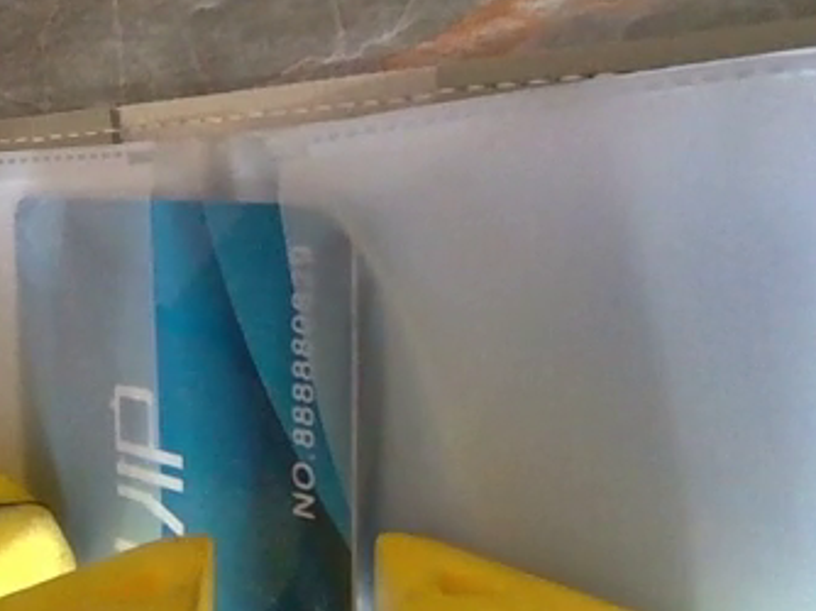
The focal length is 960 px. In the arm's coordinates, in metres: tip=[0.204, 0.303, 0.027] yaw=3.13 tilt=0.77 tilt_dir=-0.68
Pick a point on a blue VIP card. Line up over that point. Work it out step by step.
Blue VIP card: pixel (184, 326)
Where the gripper would land: (336, 562)
Error right in the image ≈ -0.018 m
Error up in the image ≈ 0.024 m
Image right, in the arm's axes = (cos(yaw), sin(yaw)) = (cos(3.13), sin(3.13)) = (-1.000, 0.012)
Image up, in the arm's axes = (-sin(yaw), cos(yaw)) = (-0.012, -1.000)
Move = error right × image right + error up × image up = -0.018 × (-1.000, 0.012) + 0.024 × (-0.012, -1.000) = (0.018, -0.024) m
Goal = tip + move = (0.204, 0.303) + (0.018, -0.024) = (0.222, 0.279) m
Length of the move = √(0.018² + (-0.024)²) = 0.030 m
Lined up before the move (within 0.02 m)? 0.030 ≥ 0.02, so no
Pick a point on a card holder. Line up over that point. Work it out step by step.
Card holder: pixel (646, 358)
Where the gripper would land: (336, 562)
Error right in the image ≈ 0.031 m
Error up in the image ≈ 0.023 m
Image right, in the arm's axes = (cos(yaw), sin(yaw)) = (cos(3.13), sin(3.13)) = (-1.000, 0.012)
Image up, in the arm's axes = (-sin(yaw), cos(yaw)) = (-0.012, -1.000)
Move = error right × image right + error up × image up = 0.031 × (-1.000, 0.012) + 0.023 × (-0.012, -1.000) = (-0.031, -0.023) m
Goal = tip + move = (0.204, 0.303) + (-0.031, -0.023) = (0.173, 0.280) m
Length of the move = √((-0.031)² + (-0.023)²) = 0.039 m
Lined up before the move (within 0.02 m)? 0.039 ≥ 0.02, so no
